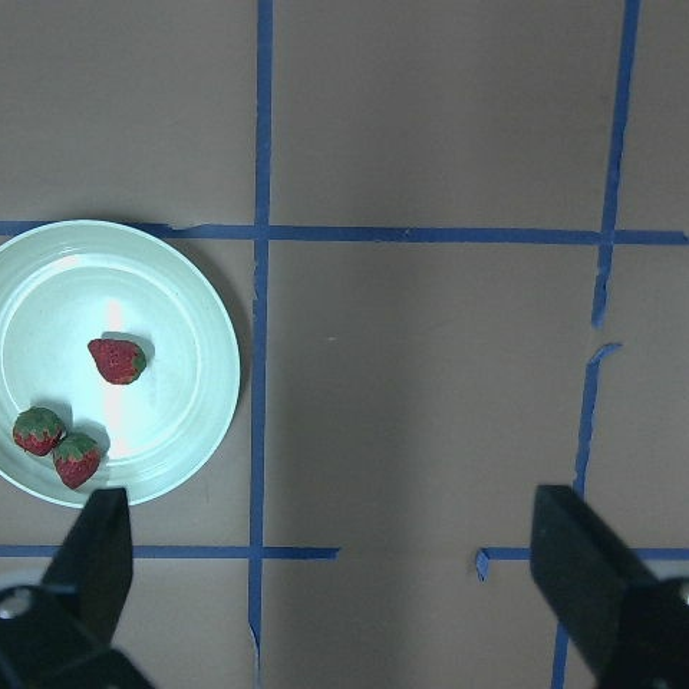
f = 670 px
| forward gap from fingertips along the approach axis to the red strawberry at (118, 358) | 28 cm |
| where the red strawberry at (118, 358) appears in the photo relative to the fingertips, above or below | above |
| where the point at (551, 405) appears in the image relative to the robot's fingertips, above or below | above |
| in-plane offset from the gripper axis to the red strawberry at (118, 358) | left 13 cm and down 3 cm |
